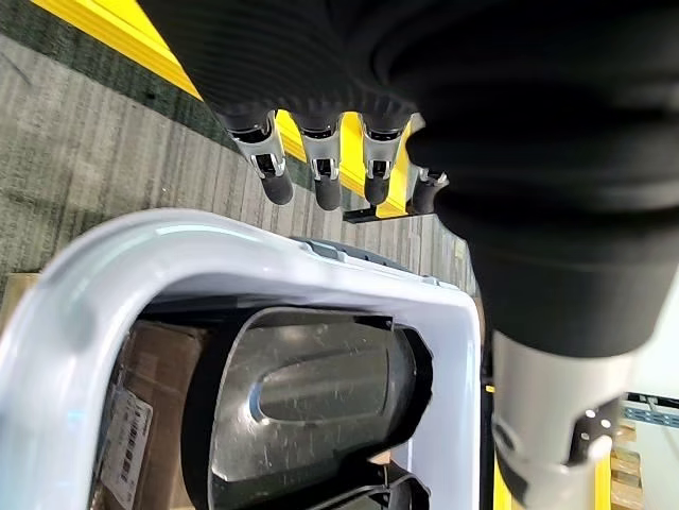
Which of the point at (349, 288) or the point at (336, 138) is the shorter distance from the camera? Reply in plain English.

From the camera's viewpoint, the closer of the point at (349, 288) and the point at (336, 138) is the point at (336, 138).

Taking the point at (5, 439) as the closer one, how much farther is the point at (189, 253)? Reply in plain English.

From the camera, the point at (189, 253) is more distant than the point at (5, 439) by 3.8 cm.

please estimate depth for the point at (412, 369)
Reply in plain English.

The distance from the camera to the point at (412, 369) is 39.3 cm.

